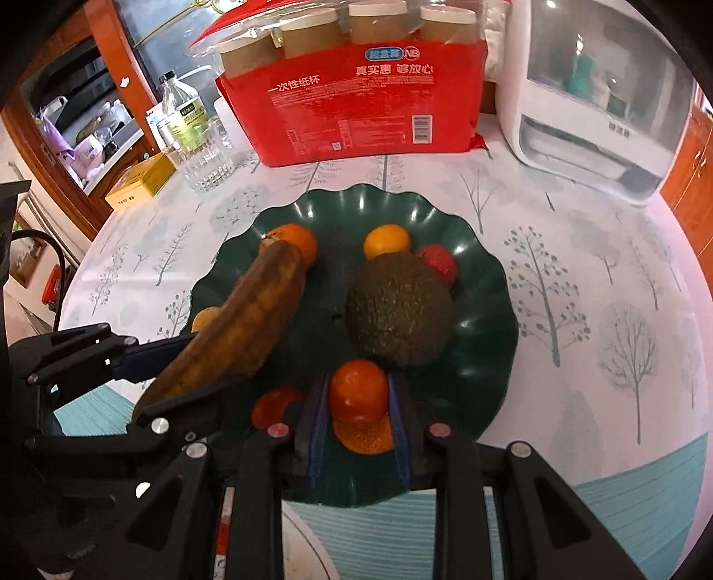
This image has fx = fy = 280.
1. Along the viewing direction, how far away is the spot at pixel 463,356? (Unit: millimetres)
About 157 millimetres.
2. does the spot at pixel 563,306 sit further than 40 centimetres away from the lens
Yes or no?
no
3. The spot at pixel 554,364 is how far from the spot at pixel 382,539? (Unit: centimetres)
Looks like 16.5 centimetres.
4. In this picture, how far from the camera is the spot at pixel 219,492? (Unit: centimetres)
I'd estimate 6.1 centimetres.
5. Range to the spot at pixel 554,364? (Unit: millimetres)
Estimated at 154 millimetres.
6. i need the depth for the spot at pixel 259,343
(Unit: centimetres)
Roughly 11.7 centimetres.
